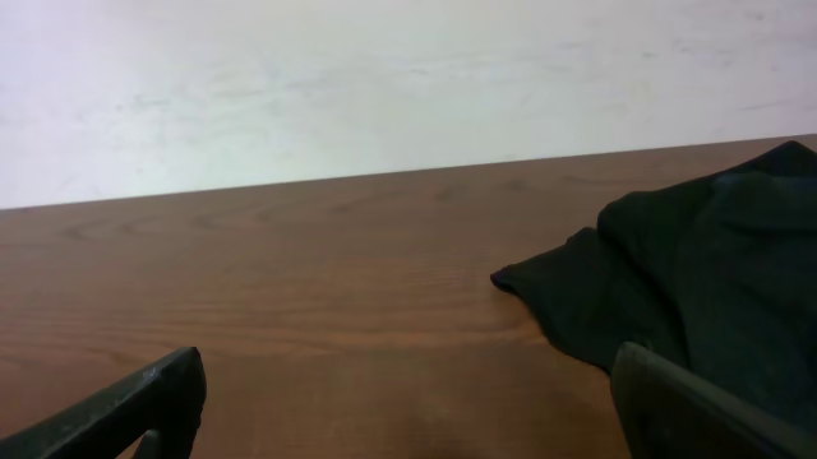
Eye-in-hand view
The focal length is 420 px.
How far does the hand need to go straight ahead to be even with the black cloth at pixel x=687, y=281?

18.9 centimeters

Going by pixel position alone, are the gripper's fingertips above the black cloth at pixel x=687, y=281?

no

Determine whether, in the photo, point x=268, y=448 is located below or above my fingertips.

below

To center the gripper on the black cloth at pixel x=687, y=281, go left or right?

right

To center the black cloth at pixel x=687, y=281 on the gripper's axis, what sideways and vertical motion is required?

right 20.7 centimeters and down 9.0 centimeters

